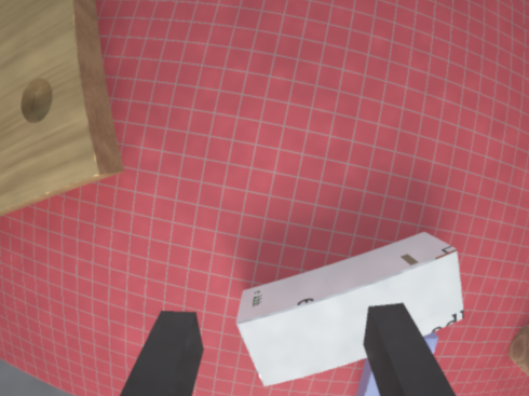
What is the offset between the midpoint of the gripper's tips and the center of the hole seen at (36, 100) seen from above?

15 cm

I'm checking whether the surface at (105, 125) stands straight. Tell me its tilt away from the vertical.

0 deg

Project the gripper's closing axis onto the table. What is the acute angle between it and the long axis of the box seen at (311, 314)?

16 deg

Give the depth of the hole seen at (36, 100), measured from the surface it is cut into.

1 cm

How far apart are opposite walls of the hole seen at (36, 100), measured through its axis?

2 cm

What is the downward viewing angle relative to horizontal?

82 deg

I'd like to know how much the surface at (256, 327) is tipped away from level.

0 deg

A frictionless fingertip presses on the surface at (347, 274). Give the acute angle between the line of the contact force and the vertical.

90 deg

